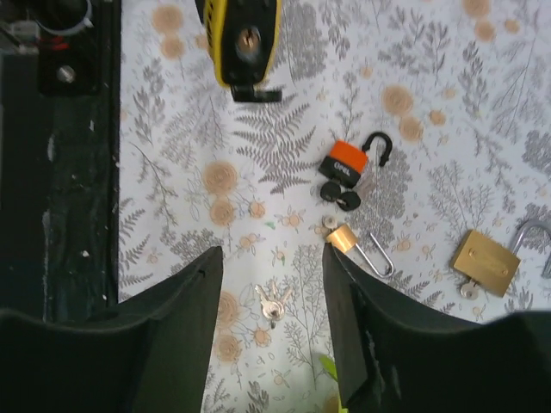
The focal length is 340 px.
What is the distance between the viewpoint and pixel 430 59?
42.8 cm

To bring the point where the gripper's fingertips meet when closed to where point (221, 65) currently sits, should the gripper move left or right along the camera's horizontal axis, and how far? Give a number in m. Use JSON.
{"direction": "left", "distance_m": 0.025}

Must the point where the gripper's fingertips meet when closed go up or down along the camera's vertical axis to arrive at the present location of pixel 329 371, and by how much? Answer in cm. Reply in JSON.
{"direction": "down", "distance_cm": 14.1}

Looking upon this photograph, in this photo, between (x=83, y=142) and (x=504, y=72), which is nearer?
(x=83, y=142)

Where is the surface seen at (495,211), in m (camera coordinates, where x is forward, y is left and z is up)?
(0.400, -0.263, -0.001)

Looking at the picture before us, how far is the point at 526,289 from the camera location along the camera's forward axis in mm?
387

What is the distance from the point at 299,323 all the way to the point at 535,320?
1.159 feet

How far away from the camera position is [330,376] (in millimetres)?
361

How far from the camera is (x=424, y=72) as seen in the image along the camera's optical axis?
16.71 inches

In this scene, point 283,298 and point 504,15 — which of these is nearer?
point 283,298

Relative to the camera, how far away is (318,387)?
0.359 meters

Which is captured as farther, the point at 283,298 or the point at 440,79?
the point at 440,79

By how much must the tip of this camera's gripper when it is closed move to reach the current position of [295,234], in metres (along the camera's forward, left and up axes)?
(0.234, -0.024, -0.008)

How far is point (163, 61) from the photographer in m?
0.409

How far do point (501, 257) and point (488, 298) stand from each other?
4.9 cm

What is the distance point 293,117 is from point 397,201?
159 mm

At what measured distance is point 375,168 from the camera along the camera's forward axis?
401mm

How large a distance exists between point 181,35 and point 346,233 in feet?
1.028

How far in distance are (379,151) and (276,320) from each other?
229mm

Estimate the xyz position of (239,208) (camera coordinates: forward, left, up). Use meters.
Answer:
(0.385, 0.041, 0.002)

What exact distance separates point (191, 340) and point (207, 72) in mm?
380

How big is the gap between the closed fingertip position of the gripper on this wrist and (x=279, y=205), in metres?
0.240

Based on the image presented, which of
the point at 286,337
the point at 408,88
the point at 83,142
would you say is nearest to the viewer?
the point at 286,337

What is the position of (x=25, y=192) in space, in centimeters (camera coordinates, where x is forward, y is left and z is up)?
(37.5, 28.1, 2.0)

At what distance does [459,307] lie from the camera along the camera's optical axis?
1.247ft

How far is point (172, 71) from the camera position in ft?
1.335

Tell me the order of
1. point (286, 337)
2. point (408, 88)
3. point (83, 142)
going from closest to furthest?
point (286, 337) < point (83, 142) < point (408, 88)
